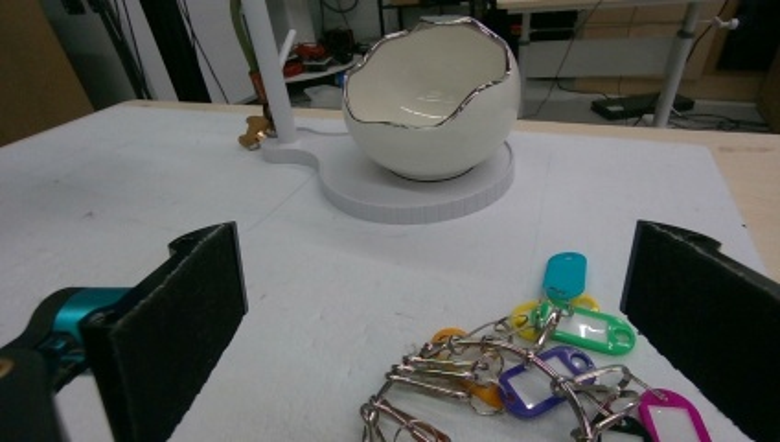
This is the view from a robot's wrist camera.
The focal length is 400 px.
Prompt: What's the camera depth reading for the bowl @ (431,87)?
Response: 34.6 centimeters

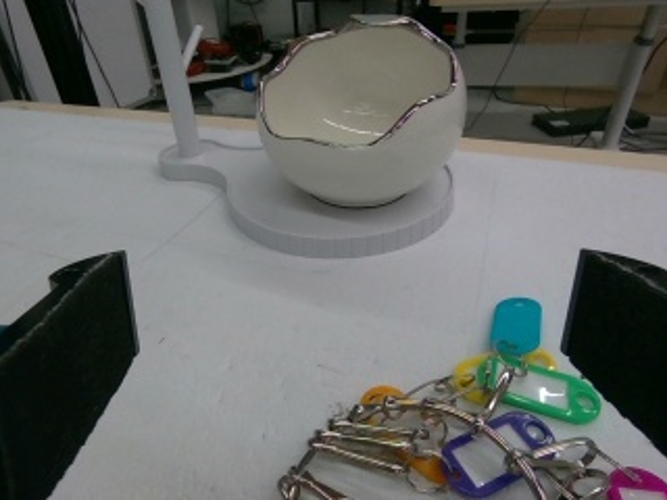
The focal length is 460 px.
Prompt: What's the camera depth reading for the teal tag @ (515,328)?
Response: 21.2 centimeters

